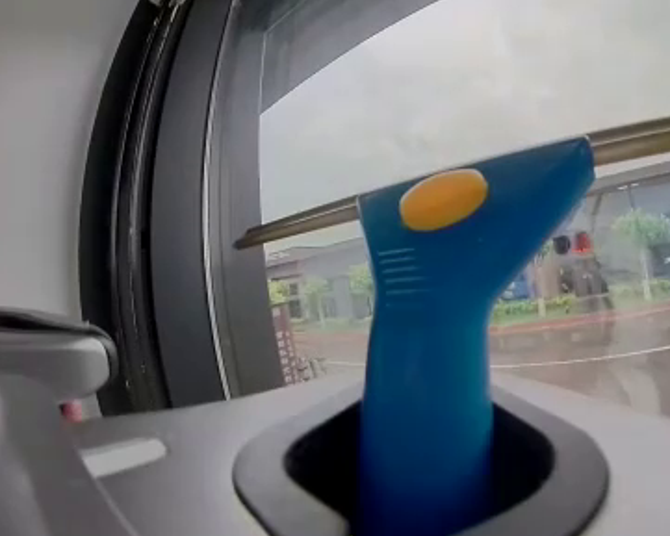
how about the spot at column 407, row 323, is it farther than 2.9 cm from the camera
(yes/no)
Yes.

